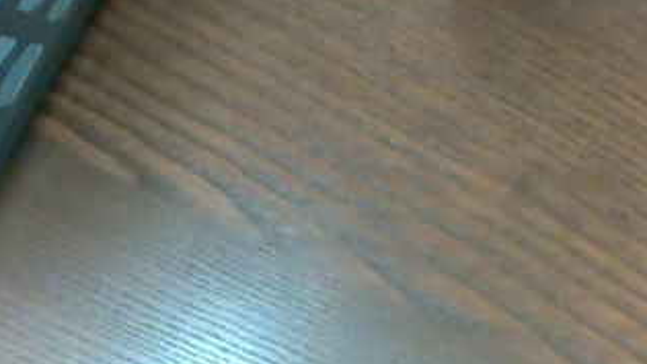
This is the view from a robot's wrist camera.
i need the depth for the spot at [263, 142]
12.2 inches.

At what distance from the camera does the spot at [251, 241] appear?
12.3 inches.

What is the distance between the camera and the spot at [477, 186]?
11.8 inches.

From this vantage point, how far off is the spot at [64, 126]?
12.6 inches.

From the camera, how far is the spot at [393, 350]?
12.1 inches.

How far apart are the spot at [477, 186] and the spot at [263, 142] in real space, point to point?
3.9 inches.

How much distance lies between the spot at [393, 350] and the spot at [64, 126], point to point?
6.9 inches.

